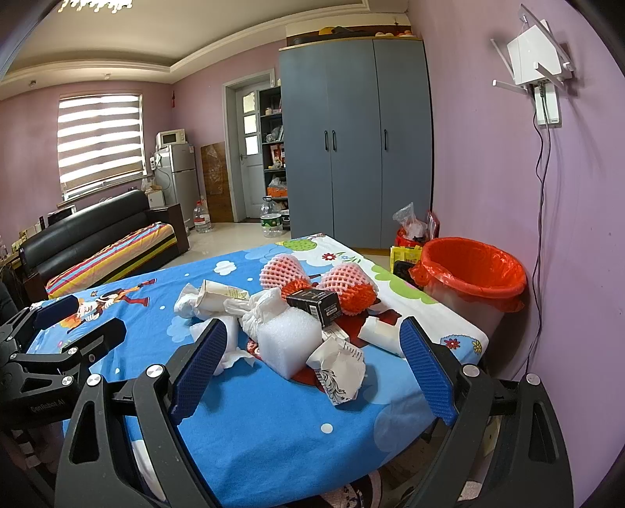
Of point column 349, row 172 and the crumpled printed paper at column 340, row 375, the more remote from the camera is point column 349, row 172.
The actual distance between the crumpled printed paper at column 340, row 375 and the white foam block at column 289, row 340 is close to 7.1 cm.
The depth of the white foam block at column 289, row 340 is 26.3 cm.
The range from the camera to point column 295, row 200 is 205.1 cm.
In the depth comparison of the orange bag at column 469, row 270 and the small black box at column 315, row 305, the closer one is the small black box.
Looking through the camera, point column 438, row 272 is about 42.0 cm away.
